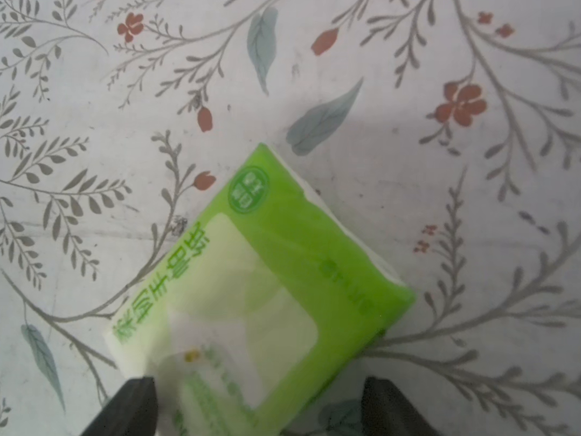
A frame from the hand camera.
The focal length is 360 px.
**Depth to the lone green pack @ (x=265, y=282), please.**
roughly 87 mm

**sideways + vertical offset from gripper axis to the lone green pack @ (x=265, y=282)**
1 mm right, then 32 mm up

